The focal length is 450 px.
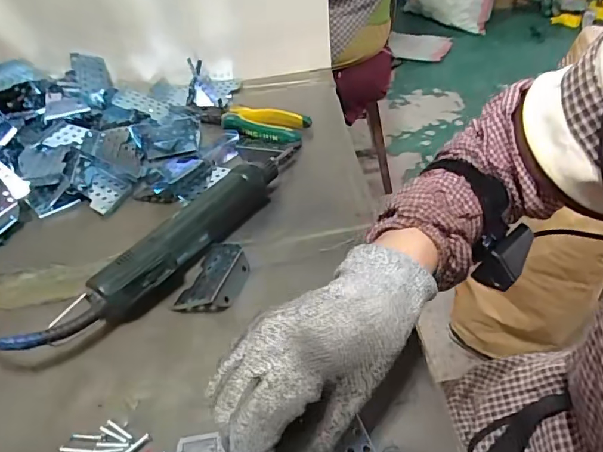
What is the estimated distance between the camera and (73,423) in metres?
0.317

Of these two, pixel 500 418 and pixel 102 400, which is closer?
pixel 102 400

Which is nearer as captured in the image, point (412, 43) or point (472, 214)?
point (472, 214)

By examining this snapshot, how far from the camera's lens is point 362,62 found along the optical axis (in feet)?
4.095

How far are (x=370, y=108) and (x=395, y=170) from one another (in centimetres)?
40.9

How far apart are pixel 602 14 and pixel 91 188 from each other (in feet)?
8.903

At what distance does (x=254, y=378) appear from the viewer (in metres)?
0.219

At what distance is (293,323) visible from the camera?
23.1 centimetres

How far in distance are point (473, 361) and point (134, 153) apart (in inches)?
38.27

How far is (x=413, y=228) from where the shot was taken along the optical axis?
31.7cm

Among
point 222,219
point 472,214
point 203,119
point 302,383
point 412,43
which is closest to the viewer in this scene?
point 302,383

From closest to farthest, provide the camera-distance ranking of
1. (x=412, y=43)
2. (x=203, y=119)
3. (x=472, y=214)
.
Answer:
1. (x=472, y=214)
2. (x=203, y=119)
3. (x=412, y=43)

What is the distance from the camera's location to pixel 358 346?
0.776 feet

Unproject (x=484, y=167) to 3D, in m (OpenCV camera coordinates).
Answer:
(0.151, -0.049, 0.374)

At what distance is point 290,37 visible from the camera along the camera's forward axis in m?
0.645

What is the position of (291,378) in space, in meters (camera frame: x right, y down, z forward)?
(-0.004, 0.071, 0.211)

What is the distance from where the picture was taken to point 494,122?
0.372 meters

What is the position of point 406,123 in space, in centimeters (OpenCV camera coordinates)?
(43.5, -42.4, 187.6)

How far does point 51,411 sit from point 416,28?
249.0cm

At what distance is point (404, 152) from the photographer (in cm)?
175.8

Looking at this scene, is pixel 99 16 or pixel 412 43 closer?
pixel 99 16

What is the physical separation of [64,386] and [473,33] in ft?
8.428

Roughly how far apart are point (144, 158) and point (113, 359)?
27.0 cm
